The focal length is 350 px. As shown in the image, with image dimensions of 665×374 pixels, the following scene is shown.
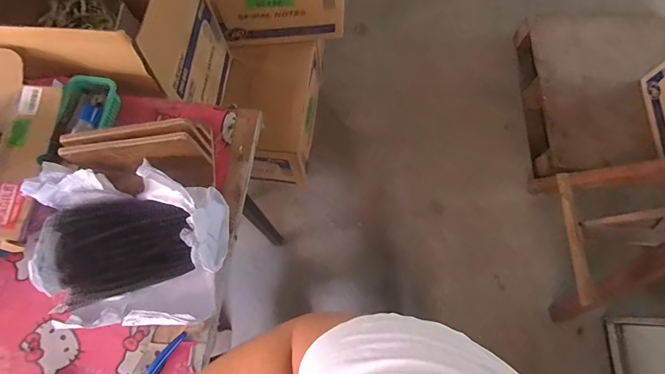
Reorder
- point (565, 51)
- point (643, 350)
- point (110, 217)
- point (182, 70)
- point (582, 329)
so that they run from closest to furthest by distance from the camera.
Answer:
point (110, 217)
point (182, 70)
point (643, 350)
point (582, 329)
point (565, 51)

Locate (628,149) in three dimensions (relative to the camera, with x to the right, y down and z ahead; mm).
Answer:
(1004, -128, 1196)

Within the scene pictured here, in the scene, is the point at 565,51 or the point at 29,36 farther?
the point at 565,51

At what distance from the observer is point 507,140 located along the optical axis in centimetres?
141.0

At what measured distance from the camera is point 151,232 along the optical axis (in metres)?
0.54

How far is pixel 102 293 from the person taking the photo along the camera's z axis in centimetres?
54.2

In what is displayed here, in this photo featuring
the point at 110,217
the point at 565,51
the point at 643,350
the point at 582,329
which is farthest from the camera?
the point at 565,51

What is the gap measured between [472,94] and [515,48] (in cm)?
27.8

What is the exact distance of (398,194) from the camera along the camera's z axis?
54.78 inches

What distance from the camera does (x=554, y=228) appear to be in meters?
1.27

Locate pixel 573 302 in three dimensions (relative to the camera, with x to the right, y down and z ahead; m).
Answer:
(0.820, 0.394, 1.199)

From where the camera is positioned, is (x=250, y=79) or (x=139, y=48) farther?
(x=250, y=79)

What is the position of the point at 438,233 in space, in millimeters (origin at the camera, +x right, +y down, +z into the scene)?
(399, 175, 1328)

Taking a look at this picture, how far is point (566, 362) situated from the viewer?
120.1 centimetres

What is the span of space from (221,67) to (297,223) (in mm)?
637

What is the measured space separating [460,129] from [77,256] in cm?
134.8

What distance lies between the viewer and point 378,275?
131.1cm

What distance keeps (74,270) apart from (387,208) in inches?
40.63

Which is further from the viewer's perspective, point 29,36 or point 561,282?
point 561,282

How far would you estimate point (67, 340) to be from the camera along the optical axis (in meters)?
0.54

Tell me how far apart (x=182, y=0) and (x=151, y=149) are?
387 mm

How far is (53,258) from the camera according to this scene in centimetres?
53.4

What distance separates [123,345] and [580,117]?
1.54 m
